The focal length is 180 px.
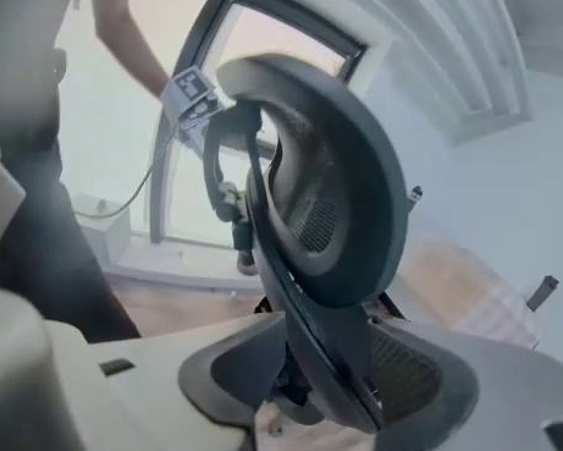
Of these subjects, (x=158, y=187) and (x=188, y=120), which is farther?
(x=158, y=187)

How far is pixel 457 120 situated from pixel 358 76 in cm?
100.2

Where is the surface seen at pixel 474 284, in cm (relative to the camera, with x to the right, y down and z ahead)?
(106.4, 35.1, 65.5)

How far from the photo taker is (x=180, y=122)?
0.318 metres

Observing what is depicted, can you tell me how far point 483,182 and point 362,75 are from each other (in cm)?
119.9

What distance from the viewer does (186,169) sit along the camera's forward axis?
47.10 inches

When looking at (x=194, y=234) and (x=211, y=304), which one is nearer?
(x=211, y=304)

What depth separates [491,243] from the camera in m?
0.750

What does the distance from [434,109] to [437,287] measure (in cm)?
128.2

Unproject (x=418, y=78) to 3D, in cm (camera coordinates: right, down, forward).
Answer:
(83.2, -98.2, 78.4)

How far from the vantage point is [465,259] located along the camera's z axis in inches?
30.96

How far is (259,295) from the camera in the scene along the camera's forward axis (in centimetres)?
138.3

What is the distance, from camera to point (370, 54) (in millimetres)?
783

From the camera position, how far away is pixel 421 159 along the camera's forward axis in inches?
44.18

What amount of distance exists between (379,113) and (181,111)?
108.0 centimetres

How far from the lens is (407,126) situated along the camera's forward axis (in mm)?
965

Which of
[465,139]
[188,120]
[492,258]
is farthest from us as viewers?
[465,139]

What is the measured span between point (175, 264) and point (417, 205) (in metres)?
2.034

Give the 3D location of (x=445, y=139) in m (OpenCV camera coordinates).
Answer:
(1.314, -0.731, 1.051)

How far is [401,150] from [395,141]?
101mm

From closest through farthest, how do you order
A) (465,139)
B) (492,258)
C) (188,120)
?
(188,120) < (492,258) < (465,139)

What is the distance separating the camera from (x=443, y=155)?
1.131 m

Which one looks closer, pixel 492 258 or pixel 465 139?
pixel 492 258
